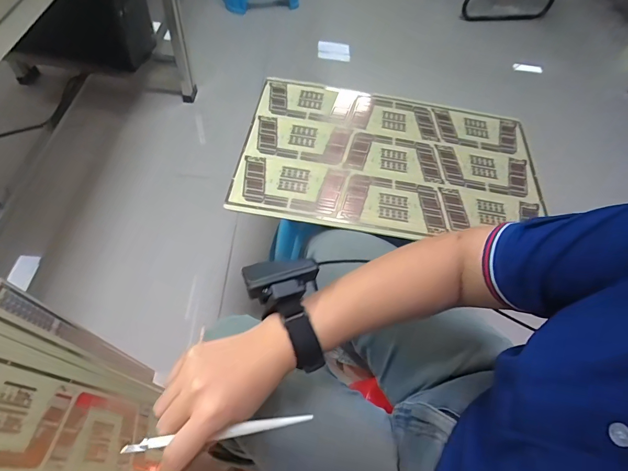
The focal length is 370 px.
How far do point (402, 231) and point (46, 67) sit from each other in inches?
54.23

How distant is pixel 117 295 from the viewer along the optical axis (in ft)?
5.62

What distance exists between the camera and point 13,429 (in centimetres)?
42.5

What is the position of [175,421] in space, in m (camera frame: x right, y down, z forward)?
(-0.110, 0.147, 0.295)

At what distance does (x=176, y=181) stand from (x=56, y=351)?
1.22 meters

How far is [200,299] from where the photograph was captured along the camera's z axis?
6.130ft

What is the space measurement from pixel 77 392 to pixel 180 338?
1.40m

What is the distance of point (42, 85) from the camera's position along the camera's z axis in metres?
1.23

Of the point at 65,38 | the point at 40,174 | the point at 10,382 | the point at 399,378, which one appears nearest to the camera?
the point at 10,382

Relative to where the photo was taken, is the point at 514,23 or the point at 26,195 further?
the point at 514,23

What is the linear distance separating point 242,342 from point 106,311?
1633 millimetres

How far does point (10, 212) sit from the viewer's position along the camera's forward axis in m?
1.33

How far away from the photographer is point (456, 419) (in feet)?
1.32

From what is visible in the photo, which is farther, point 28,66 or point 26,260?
point 26,260

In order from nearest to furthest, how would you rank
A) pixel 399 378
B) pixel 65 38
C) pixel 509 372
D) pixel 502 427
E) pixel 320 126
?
pixel 502 427
pixel 509 372
pixel 399 378
pixel 320 126
pixel 65 38

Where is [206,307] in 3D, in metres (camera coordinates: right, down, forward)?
(-0.541, 0.366, 1.881)

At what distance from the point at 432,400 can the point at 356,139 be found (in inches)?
16.84

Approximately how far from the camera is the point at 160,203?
5.471ft

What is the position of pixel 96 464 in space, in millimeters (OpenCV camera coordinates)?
(-315, 331, 538)

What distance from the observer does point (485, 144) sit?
690mm

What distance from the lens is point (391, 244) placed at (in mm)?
555

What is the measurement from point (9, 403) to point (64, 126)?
3.797ft

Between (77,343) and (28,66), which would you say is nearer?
(77,343)
